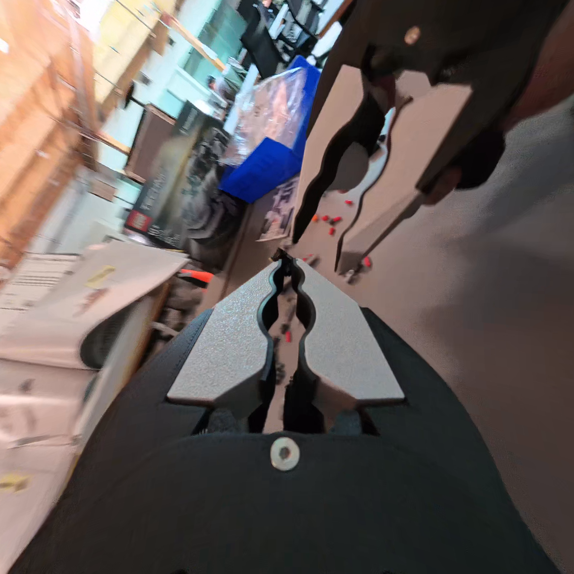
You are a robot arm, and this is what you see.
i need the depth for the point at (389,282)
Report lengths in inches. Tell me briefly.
The distance from the camera to the point at (389,282) is 9.3 inches.
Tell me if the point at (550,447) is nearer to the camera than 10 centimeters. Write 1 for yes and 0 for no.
0
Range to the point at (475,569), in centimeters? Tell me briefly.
The estimated depth of the point at (475,569) from the camera is 3.6 centimeters.
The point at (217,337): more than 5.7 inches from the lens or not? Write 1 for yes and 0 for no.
0
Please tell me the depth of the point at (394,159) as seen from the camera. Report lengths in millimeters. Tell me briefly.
In this image, the depth of the point at (394,159) is roughly 118 millimeters.
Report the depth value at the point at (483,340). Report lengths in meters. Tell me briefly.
In camera coordinates, the point at (483,340) has a depth of 0.162 meters.
